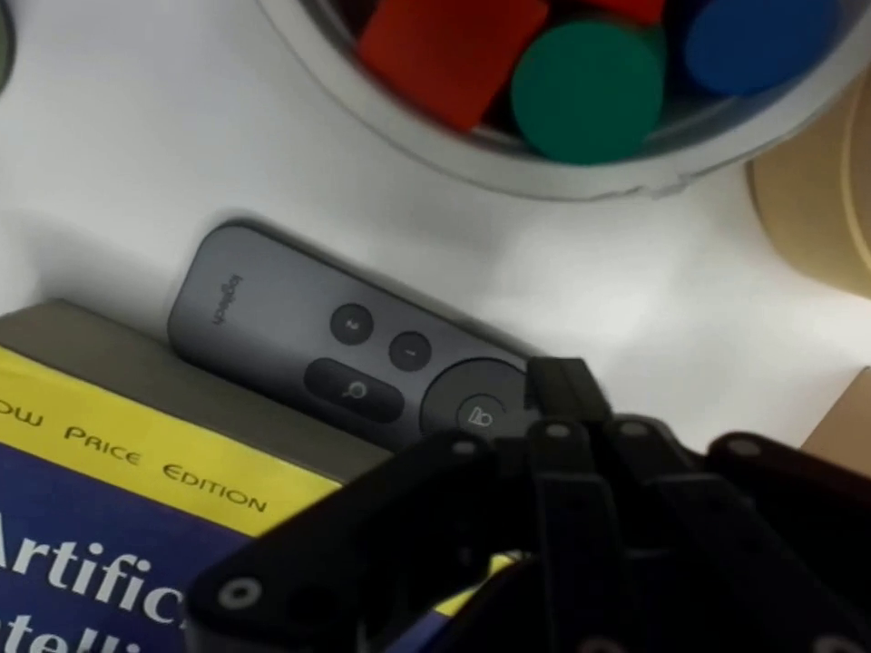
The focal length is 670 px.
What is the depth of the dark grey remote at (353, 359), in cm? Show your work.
Physical size: about 4.6 cm
Edge pixels: (325, 422), (386, 290)
Size in pixels = sqrt((386 - 325)^2 + (422 - 290)^2) = 145 px
Depth = focal length * physical size / size in pixels = 670 * 4.6 / 145 = 21.3 cm
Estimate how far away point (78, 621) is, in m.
0.181
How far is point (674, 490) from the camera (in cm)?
10.1
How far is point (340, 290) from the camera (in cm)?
20.0
